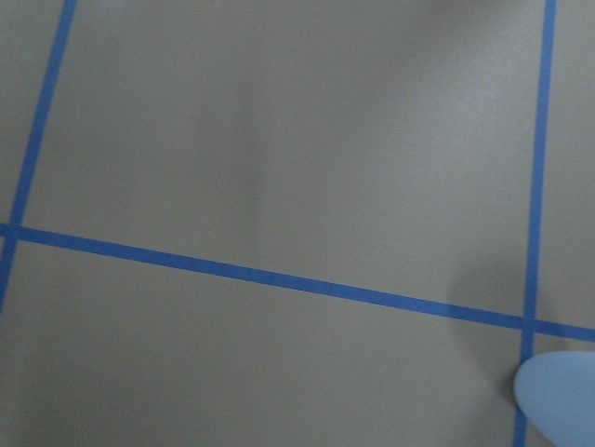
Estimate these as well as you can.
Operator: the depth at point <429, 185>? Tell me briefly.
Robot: Somewhere near 0.348 m.
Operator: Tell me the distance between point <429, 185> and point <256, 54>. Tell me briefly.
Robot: It's about 0.177 m.
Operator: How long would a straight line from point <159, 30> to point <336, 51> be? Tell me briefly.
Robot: That's roughly 0.145 m.
